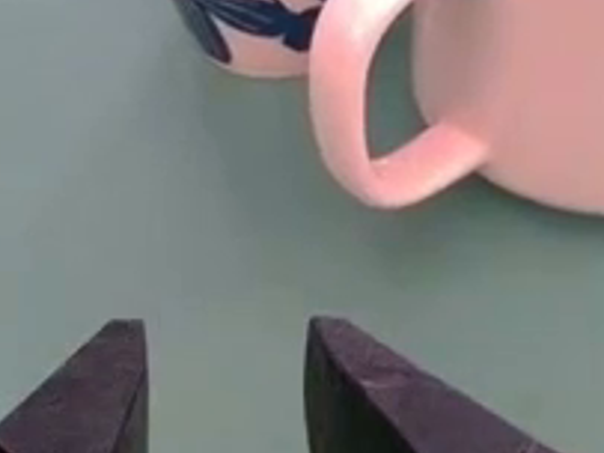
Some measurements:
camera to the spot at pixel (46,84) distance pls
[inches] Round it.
12 inches.
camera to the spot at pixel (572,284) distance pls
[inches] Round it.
9 inches.
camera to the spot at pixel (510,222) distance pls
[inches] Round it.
10 inches.
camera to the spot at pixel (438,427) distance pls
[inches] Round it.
3 inches.
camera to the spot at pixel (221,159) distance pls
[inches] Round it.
11 inches.
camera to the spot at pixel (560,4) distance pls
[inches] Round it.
8 inches.
